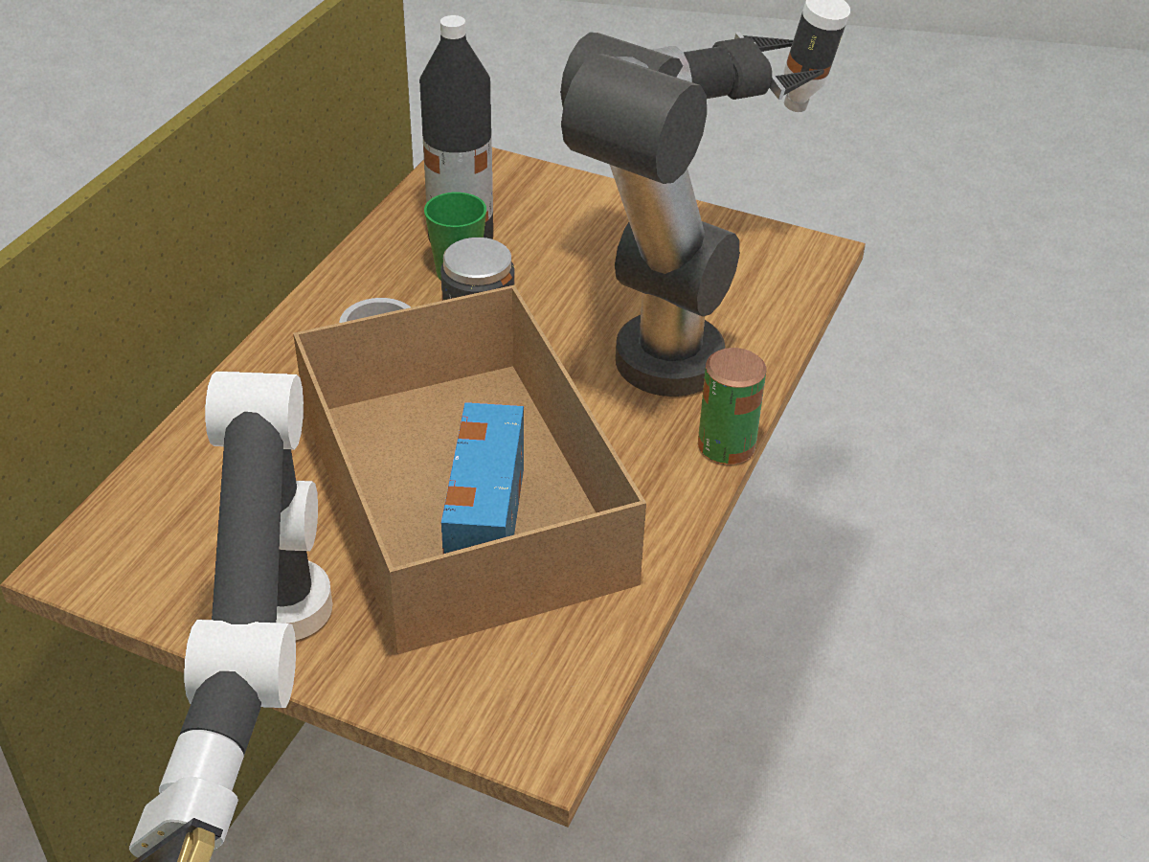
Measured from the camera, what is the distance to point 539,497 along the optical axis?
160.0cm

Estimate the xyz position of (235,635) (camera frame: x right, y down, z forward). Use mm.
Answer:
(-261, 157, 1122)

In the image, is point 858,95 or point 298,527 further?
point 858,95

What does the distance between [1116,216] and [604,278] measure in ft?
7.316

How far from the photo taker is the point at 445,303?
1.665m

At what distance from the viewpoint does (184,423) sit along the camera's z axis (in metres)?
1.681

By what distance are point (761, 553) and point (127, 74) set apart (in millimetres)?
2417

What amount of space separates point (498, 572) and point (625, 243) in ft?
1.445

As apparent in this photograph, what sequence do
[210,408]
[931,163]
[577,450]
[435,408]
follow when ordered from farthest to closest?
[931,163] → [435,408] → [577,450] → [210,408]

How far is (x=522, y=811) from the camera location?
235.6 cm

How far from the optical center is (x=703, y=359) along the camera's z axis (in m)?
1.732

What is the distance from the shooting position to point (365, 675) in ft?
4.651

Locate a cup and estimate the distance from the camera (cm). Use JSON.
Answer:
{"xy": [453, 221], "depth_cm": 189.2}

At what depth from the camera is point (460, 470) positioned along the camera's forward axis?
1.492 metres

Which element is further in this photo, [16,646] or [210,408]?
[16,646]

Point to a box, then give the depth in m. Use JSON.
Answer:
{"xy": [484, 477], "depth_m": 1.486}

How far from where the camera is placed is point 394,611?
139.5cm

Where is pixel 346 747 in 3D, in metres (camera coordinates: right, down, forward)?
(-0.381, 0.528, 2.441)

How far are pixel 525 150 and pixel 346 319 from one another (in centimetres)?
218.2
